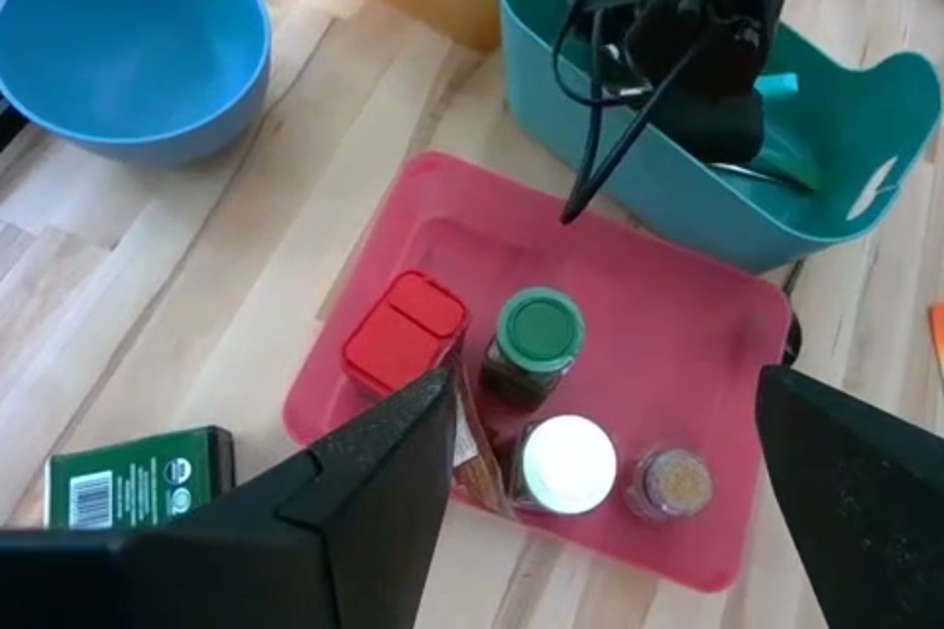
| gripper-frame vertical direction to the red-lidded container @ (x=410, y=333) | down |
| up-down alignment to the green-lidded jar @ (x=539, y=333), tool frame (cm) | down: 8 |
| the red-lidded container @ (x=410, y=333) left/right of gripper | left |
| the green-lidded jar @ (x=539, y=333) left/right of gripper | left |
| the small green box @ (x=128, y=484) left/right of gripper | left |
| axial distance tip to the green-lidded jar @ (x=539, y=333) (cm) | 19 |
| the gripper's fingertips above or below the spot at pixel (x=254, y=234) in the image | below |
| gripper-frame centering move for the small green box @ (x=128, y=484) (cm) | left: 23 and down: 16 |
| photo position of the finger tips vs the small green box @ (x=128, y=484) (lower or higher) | higher |
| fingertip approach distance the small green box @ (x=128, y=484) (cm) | 18 |
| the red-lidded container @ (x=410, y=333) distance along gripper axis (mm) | 204 |
